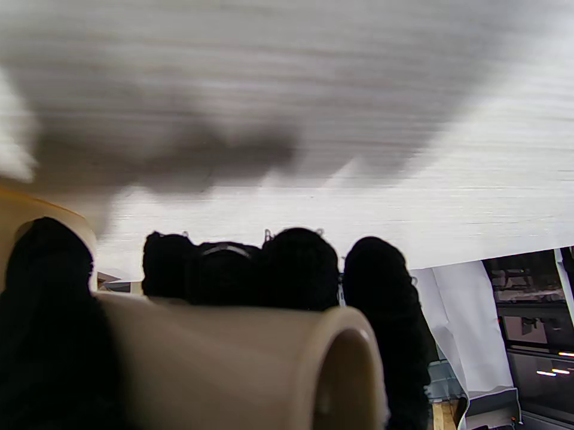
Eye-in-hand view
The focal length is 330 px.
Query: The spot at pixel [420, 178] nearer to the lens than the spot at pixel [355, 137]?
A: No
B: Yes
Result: A
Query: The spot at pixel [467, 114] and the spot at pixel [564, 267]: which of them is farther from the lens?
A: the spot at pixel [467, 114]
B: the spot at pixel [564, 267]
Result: B
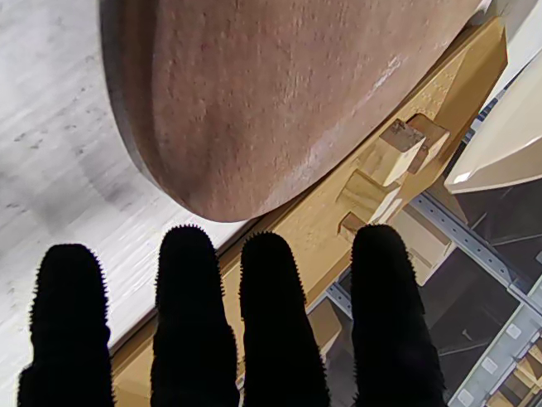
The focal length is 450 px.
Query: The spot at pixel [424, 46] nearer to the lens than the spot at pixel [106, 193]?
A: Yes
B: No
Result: B
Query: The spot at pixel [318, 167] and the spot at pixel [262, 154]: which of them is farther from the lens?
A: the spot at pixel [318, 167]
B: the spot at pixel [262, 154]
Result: A
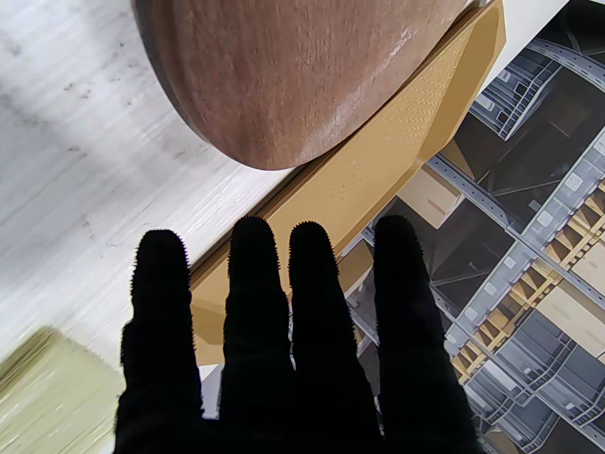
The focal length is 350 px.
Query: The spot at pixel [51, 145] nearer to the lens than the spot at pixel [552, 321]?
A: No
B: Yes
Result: B
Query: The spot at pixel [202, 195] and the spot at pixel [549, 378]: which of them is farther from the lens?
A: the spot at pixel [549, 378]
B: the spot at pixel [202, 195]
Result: A
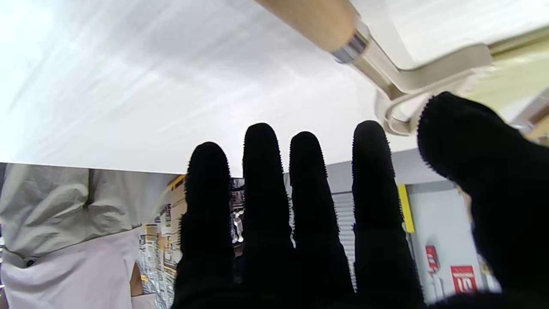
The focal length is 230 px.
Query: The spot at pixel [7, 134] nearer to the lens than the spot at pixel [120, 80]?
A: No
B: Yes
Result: A
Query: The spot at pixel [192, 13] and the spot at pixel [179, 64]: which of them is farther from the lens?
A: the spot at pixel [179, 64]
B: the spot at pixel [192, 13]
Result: A
